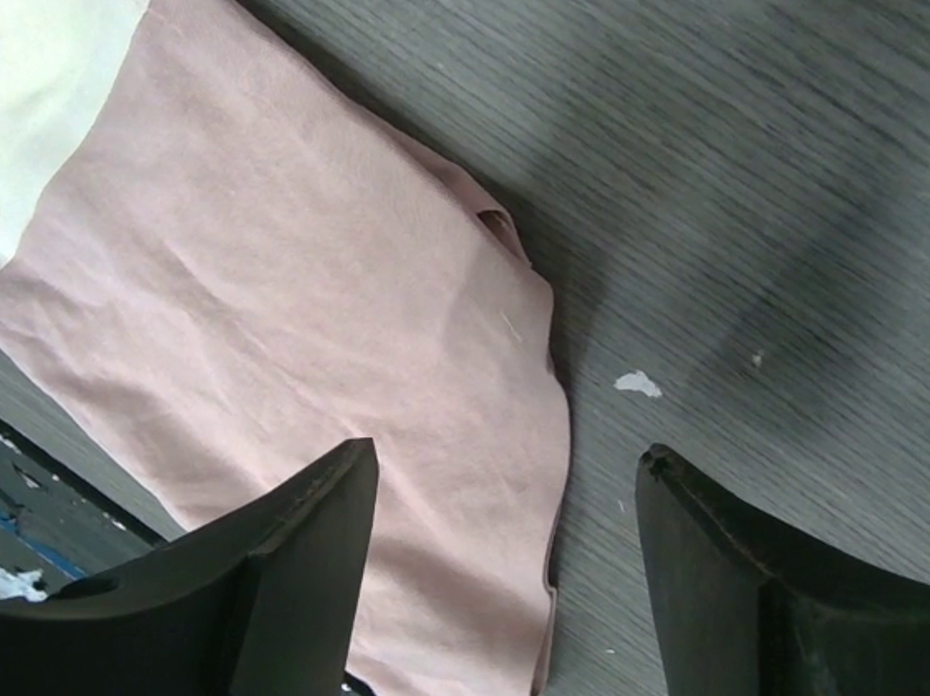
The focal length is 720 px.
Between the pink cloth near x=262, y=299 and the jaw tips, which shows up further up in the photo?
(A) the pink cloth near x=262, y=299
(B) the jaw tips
A
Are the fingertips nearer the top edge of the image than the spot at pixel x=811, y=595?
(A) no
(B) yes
B
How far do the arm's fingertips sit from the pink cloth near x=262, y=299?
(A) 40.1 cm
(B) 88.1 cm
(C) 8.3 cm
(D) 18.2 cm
C
